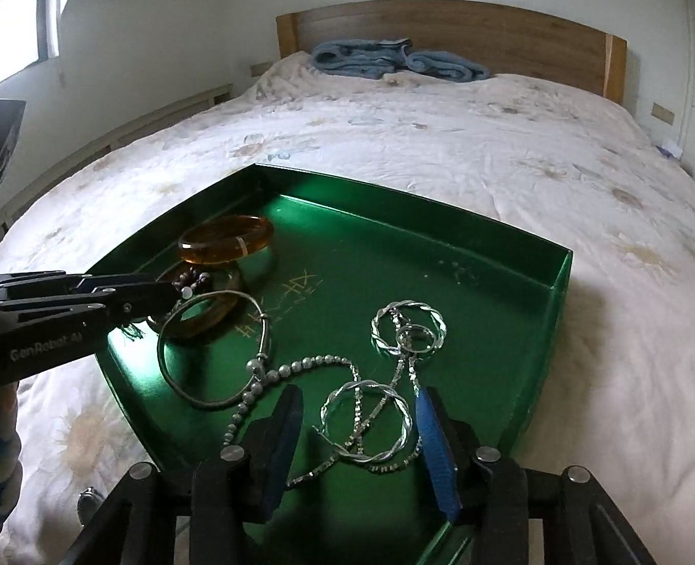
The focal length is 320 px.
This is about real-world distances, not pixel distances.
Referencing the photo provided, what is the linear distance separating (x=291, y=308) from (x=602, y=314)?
0.195 metres

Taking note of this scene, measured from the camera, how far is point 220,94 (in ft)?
5.527

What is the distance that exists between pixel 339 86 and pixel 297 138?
804 millimetres

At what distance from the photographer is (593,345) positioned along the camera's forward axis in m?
0.136

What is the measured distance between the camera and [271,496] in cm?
6.5

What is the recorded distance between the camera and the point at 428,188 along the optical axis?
0.942 feet

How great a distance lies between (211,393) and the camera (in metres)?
0.143

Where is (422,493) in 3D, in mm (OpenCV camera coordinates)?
(29, 81, 101)

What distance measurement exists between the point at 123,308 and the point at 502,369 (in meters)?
0.190

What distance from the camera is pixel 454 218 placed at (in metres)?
0.202

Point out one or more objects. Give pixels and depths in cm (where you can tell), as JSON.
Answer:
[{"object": "blue towel", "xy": [393, 60], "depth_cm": 105.5}, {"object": "wooden headboard", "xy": [455, 27]}, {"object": "green tray", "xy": [455, 248], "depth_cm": 21.2}, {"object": "silver bead chain", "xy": [295, 368]}, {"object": "thin wire bangle", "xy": [214, 345]}]

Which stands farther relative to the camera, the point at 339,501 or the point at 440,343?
the point at 440,343

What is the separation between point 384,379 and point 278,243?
0.141 metres

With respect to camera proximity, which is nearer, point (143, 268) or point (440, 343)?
point (440, 343)

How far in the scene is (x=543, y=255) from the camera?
0.171 m

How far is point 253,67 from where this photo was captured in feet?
5.291

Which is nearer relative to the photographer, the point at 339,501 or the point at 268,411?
the point at 339,501

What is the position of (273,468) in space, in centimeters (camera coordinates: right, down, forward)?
(-2.0, 4.7, 7.0)
